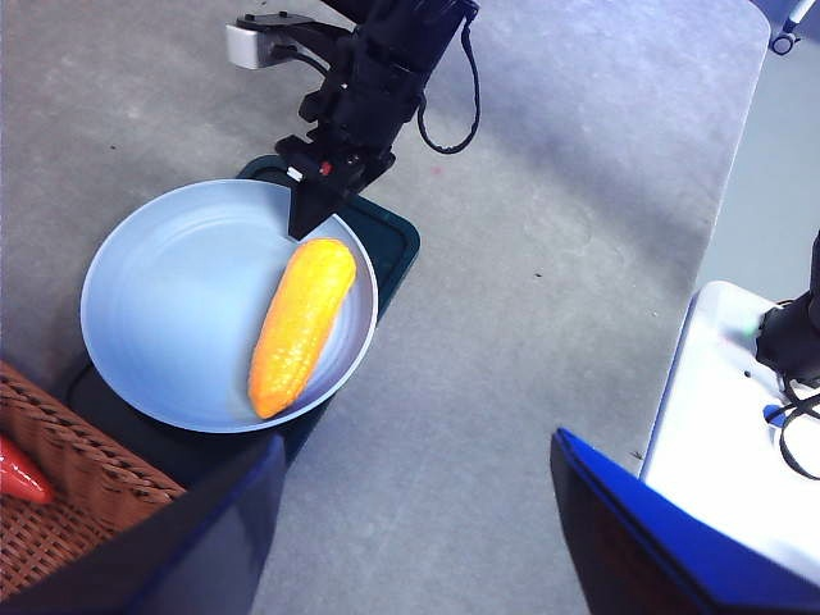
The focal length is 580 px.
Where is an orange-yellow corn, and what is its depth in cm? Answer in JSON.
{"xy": [300, 327], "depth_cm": 41.6}
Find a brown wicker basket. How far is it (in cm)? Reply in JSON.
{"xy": [63, 514], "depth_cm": 35.6}
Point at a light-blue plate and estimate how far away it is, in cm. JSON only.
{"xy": [180, 295], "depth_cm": 44.1}
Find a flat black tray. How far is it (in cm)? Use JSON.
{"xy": [385, 238], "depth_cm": 49.2}
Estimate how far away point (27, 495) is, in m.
0.34
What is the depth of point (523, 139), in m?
0.57
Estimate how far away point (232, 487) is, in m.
0.10
